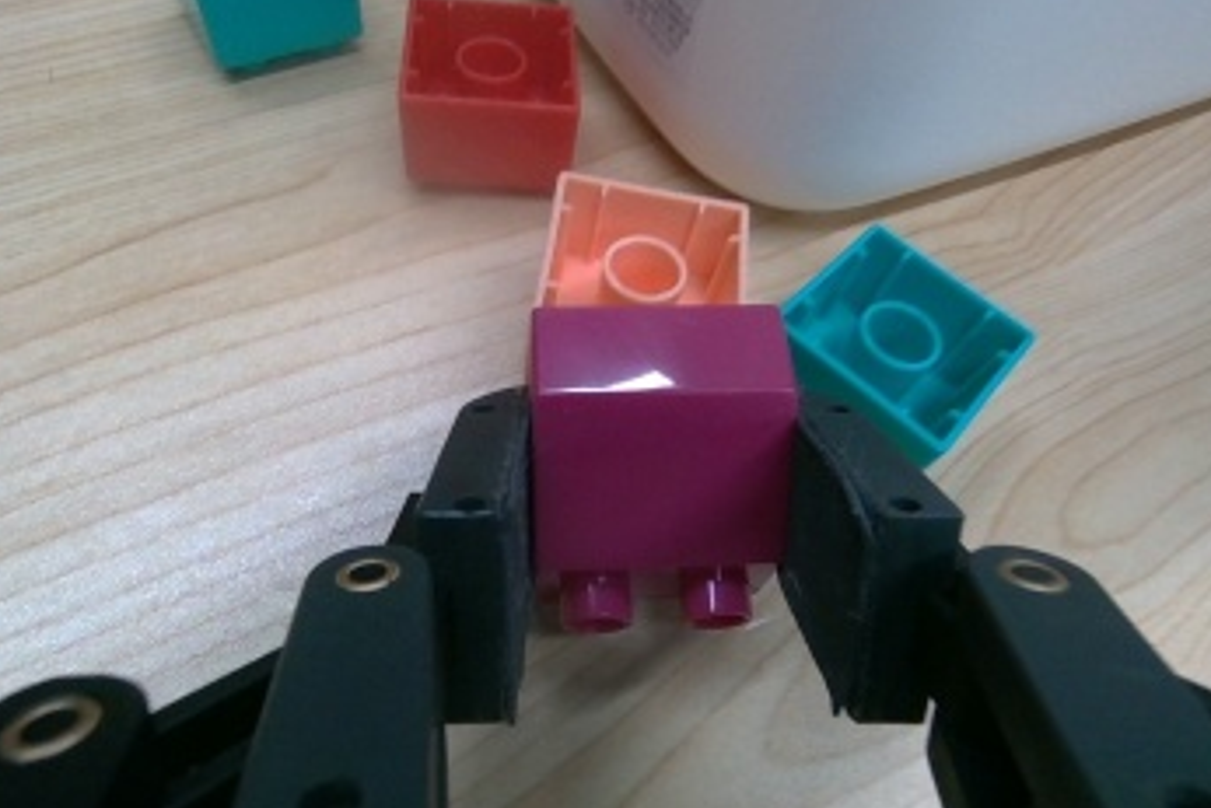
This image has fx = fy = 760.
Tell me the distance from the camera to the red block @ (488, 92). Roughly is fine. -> 14 cm or so.
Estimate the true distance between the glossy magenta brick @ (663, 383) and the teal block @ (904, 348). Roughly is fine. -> About 6 cm apart.
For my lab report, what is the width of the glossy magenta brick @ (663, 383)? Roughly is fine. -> 3 cm
